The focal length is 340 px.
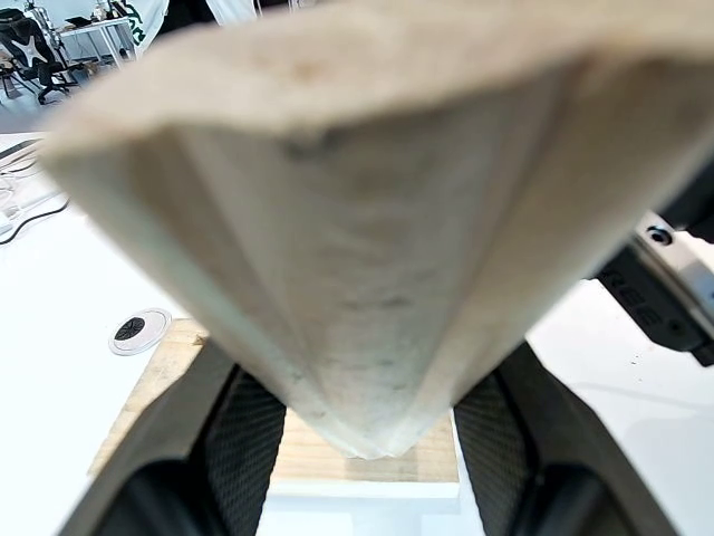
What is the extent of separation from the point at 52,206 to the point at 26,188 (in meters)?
0.128

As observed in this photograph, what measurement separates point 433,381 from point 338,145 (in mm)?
46

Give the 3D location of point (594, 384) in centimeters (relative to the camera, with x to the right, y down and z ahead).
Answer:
(16.4, 6.6, 24.2)

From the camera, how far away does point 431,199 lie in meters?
0.036

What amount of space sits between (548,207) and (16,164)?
37.57 inches

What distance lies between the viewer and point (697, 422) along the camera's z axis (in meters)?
0.217

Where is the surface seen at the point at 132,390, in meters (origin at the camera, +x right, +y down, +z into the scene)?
(-0.187, 0.079, 0.272)

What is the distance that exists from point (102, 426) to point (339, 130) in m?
0.317

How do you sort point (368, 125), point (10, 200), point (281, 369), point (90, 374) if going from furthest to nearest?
1. point (10, 200)
2. point (90, 374)
3. point (281, 369)
4. point (368, 125)

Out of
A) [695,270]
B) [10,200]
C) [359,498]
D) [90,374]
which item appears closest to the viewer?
[695,270]

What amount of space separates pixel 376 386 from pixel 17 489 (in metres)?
0.315

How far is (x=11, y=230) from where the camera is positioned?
47.7 centimetres

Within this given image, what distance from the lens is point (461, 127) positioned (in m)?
0.032

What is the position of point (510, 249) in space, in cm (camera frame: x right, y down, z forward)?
(1.8, -0.5, 4.1)

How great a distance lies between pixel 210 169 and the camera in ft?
0.118

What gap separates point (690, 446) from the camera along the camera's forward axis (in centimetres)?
20.9

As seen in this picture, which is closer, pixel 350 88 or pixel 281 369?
pixel 350 88

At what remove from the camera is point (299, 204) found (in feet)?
0.121

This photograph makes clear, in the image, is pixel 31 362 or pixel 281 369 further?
pixel 31 362

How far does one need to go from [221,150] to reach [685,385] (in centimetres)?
32.2

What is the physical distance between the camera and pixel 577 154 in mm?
35

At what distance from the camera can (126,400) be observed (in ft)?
0.838

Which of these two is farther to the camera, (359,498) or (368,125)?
(359,498)
